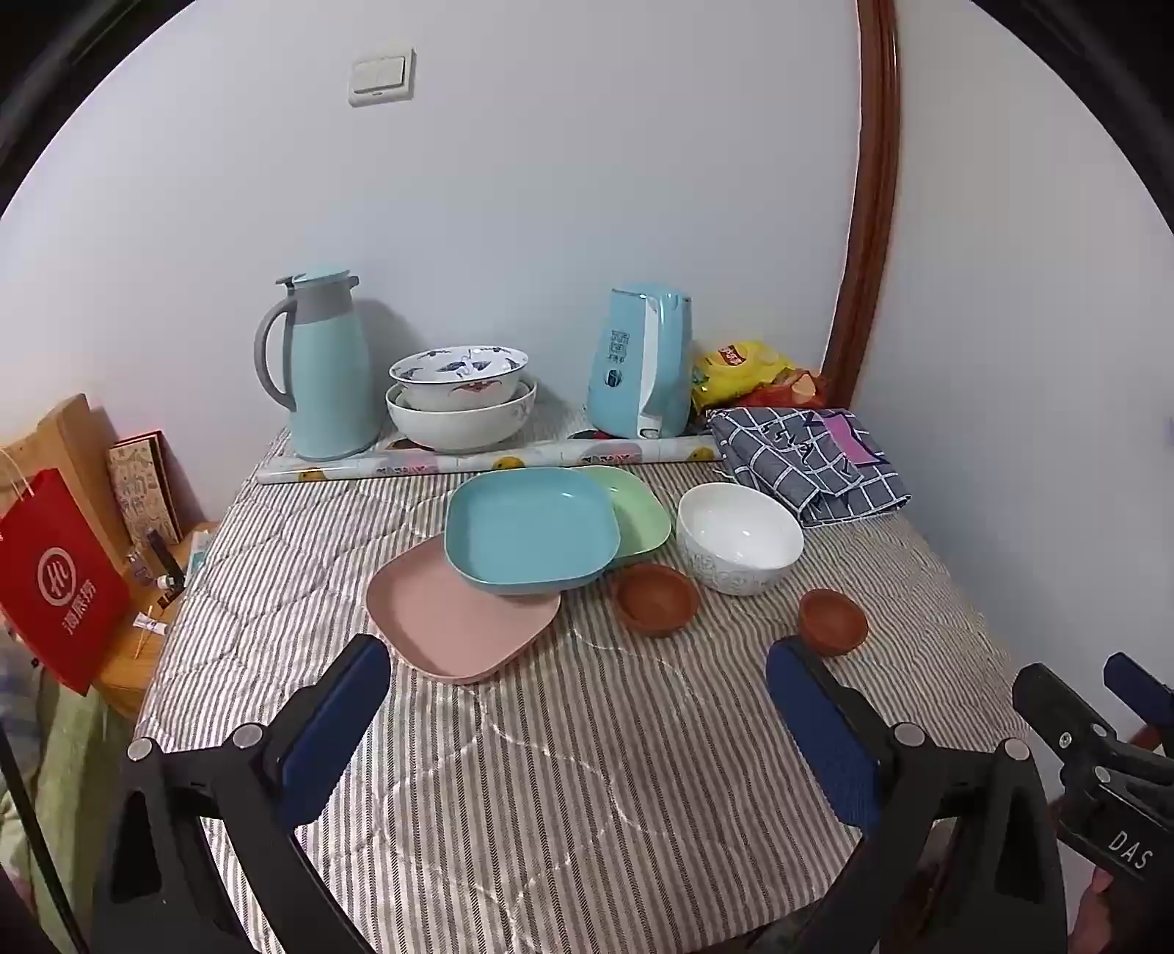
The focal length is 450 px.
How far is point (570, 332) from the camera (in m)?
0.646
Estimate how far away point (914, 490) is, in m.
0.616
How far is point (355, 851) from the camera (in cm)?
19.6
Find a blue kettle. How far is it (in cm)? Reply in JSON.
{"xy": [637, 389], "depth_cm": 55.3}
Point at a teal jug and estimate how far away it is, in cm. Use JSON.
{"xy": [336, 419], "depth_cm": 50.5}
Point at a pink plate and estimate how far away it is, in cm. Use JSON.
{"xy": [446, 627], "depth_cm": 34.6}
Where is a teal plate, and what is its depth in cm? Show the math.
Location: (523, 531)
Endpoints: (443, 538), (616, 523)
Size in pixels = sqrt((616 - 443)^2 + (538 - 523)^2) = 174 px
Physical size: about 14.4 cm
Distance from the camera = focal length * physical size / size in pixels = 450 * 14.4 / 174 = 37.2 cm
